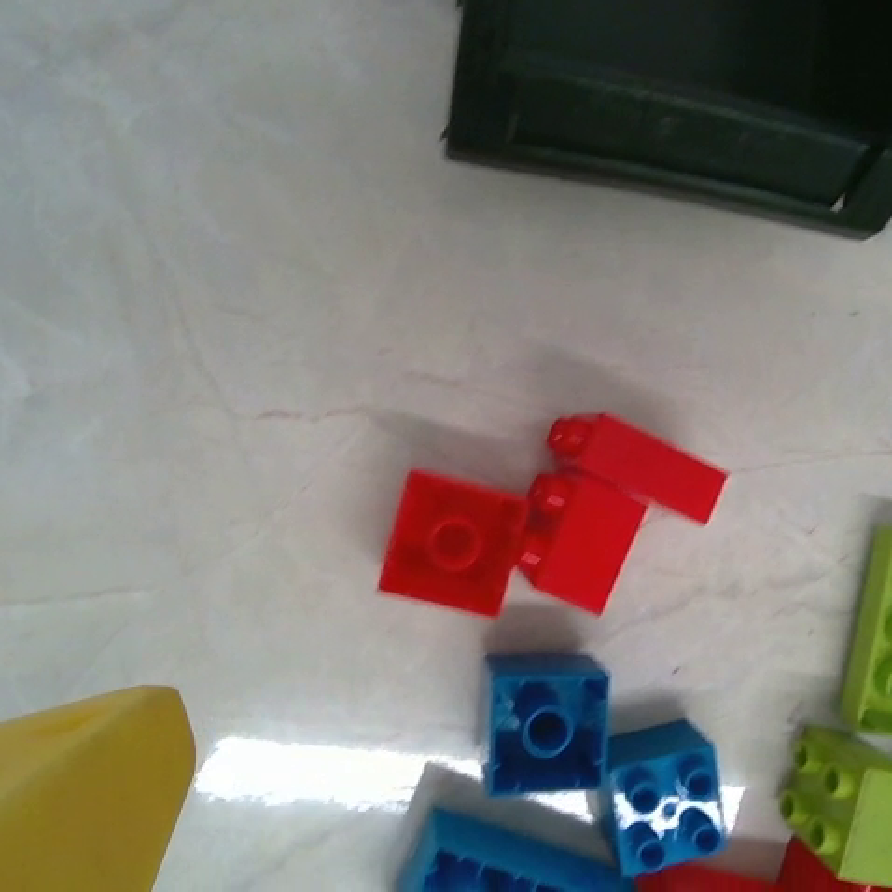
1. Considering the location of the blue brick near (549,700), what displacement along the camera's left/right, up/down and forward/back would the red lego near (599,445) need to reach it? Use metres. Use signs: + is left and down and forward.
[+0.013, +0.067, +0.008]
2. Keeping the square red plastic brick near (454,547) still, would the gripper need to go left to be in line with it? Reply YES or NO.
YES.
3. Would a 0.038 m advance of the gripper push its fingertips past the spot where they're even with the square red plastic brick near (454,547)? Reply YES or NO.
NO.
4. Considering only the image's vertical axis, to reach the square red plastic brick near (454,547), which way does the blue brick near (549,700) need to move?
up
